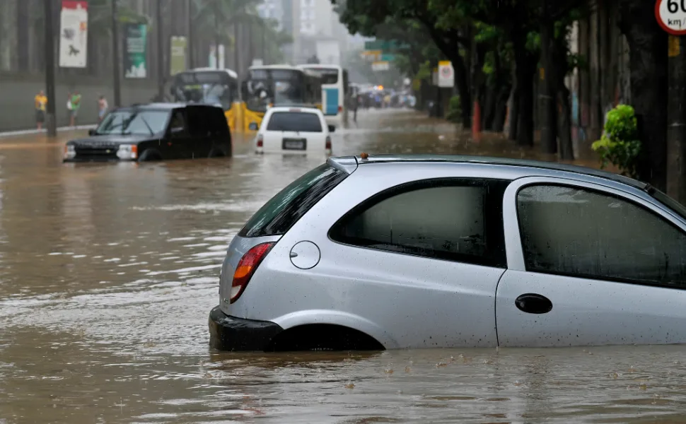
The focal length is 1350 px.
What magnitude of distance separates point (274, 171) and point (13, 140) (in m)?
20.2

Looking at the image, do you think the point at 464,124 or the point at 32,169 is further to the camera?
the point at 464,124

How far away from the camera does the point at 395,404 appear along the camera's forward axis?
19.8ft

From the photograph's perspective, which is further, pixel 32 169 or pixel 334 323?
pixel 32 169

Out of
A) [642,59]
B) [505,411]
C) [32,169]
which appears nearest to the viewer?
[505,411]

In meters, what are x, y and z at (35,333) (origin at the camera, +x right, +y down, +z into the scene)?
(-2.12, 0.83, 9.25)

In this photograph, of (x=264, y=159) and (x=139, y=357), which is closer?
(x=139, y=357)

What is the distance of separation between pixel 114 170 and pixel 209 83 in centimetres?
3409

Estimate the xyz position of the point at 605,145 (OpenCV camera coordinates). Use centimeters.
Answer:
(373, -94, 1914)

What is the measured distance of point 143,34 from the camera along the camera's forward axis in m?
70.2

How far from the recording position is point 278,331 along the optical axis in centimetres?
673

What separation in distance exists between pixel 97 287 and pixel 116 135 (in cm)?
1832

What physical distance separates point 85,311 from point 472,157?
4.20 metres

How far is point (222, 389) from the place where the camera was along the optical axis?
258 inches

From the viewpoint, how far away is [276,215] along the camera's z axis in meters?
7.04

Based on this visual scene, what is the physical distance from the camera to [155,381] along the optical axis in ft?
22.8

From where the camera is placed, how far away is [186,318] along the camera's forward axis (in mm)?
9867

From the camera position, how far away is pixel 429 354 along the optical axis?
674cm

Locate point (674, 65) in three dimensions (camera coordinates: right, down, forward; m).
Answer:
(3.74, -1.66, 15.20)

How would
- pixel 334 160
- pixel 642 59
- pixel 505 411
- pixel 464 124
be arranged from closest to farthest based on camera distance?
pixel 505 411 → pixel 334 160 → pixel 642 59 → pixel 464 124

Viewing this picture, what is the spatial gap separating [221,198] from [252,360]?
15.0 m

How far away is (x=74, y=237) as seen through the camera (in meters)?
15.8

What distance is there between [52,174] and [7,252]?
1305 cm
